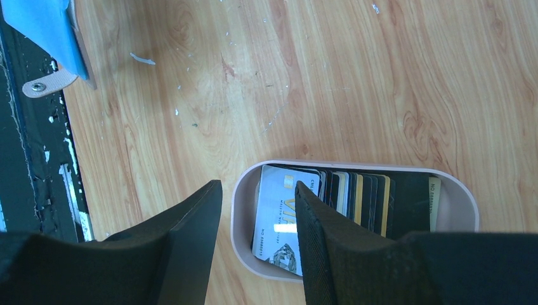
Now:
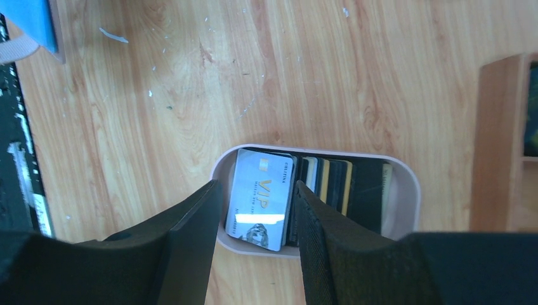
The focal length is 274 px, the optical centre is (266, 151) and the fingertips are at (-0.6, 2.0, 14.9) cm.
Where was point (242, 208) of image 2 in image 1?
[268, 228]
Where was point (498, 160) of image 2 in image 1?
out of view
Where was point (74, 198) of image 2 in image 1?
[112, 216]
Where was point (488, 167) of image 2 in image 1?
out of view
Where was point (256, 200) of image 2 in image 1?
[282, 220]
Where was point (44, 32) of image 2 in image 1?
[74, 63]
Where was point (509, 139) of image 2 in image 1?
out of view
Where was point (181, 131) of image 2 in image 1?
[207, 148]
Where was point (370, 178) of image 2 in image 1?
[414, 195]
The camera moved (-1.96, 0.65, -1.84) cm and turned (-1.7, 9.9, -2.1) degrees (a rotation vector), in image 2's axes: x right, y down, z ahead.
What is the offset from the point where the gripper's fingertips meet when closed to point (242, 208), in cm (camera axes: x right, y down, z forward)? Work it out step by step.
In image 1: (268, 228)
Lens distortion: small
With the camera's turn undone = (268, 228) rotated by (1.7, -9.9, 2.1) degrees = (218, 219)
Parallax in x = 218 − 242 = -24 px
Pixels from centre = 218 − 266 = -48 px
Depth = (focal length × move right − pixels from centre × move ahead) / parallax = (274 × (-1.96) − (-48) × (-1.84)) / (-24) = (-537.04 − 88.32) / (-24) = -625.36 / (-24) = 26.1 cm
Right of the camera = (x − centre x) × depth / focal length = (242 − 266) × 26.1 / 274 = -2.3 cm
Down from the camera = (y − centre y) × depth / focal length = (208 − 151) × 26.1 / 274 = 5.4 cm
Offset = (right, down, depth) − fingertips = (-2.3, 5.4, 26.1) − (-0.6, 2.0, 14.9) = (-1.7, 3.4, 11.2) cm
Is that point where the fingertips would close? no
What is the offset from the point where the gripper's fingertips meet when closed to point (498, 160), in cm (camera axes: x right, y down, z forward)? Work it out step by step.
In image 1: out of view, so can't triangulate
Estimated depth ≈ 24.8 cm
Right of the camera ≈ 21.3 cm
Down from the camera ≈ 0.9 cm
Offset = (right, down, depth) − fingertips = (21.3, 0.9, 24.8) − (-0.6, 2.0, 14.9) = (21.9, -1.1, 9.9) cm
Is that point where the fingertips would close? no
